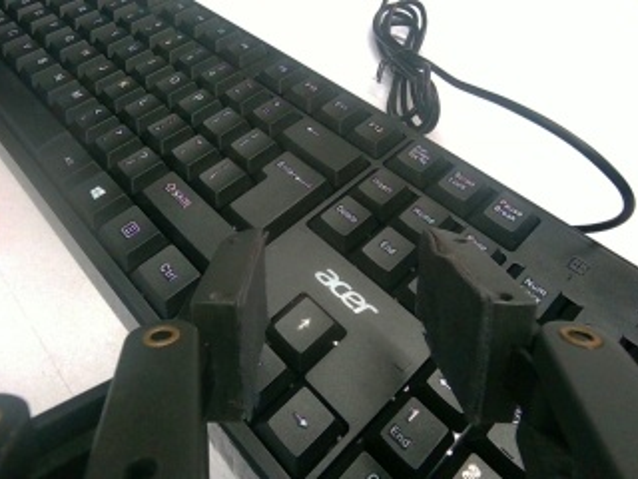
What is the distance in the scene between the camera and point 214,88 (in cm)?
19.3

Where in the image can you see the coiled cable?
(411, 60)

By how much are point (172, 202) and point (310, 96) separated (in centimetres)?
7.6

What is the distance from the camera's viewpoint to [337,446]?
0.112m

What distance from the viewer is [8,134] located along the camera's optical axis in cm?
18.4

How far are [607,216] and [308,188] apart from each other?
0.127 meters

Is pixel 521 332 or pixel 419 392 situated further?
pixel 419 392

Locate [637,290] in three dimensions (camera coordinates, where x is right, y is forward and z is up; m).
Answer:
(0.099, 0.138, -0.016)

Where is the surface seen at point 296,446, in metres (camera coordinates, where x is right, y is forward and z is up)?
(-0.006, 0.109, -0.052)

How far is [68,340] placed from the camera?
14.4cm

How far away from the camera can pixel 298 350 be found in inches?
4.86

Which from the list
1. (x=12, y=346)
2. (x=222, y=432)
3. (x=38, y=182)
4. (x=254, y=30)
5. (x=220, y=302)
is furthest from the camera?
(x=254, y=30)

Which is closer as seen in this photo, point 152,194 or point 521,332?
point 521,332

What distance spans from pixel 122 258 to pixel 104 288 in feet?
0.065

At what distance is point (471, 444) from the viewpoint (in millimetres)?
112

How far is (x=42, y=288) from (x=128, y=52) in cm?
12.2

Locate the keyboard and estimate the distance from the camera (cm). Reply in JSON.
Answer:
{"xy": [182, 128], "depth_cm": 17.6}

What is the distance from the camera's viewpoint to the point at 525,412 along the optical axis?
0.071 metres

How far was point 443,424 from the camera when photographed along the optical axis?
11.6 cm
